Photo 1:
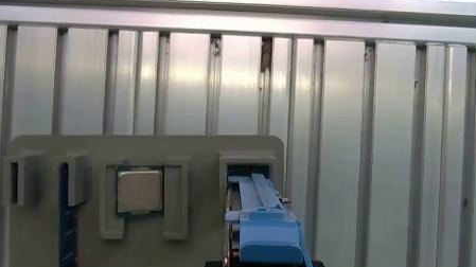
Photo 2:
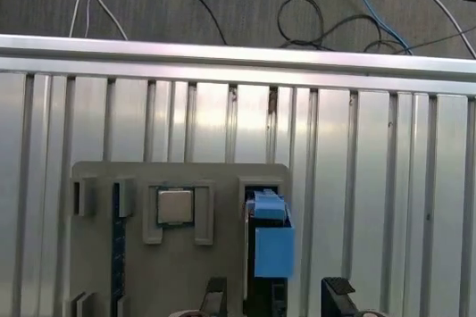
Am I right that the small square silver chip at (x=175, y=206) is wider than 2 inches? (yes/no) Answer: No
